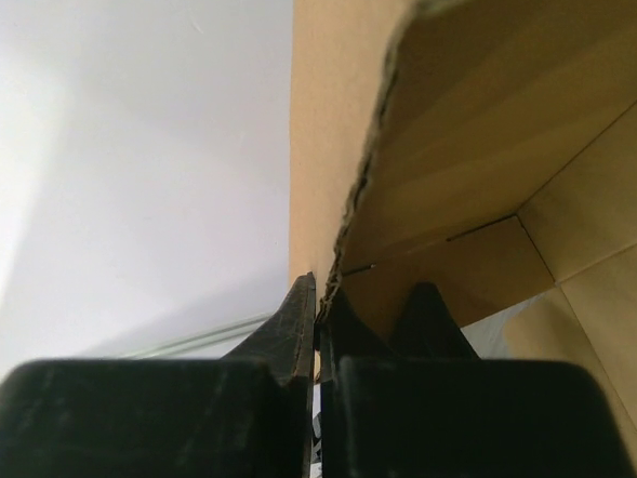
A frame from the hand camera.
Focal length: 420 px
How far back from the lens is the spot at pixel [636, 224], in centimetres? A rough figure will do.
21 centimetres, roughly.
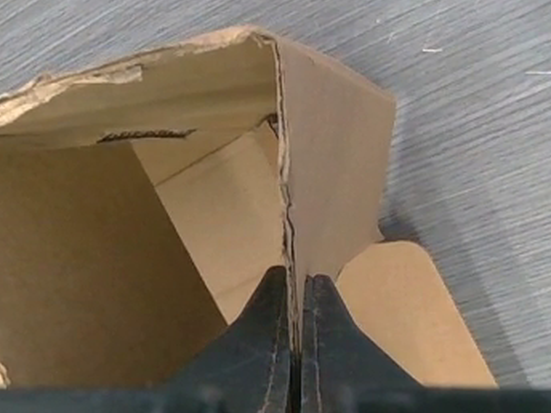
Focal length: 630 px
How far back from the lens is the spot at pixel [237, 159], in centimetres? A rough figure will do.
29 centimetres, roughly.
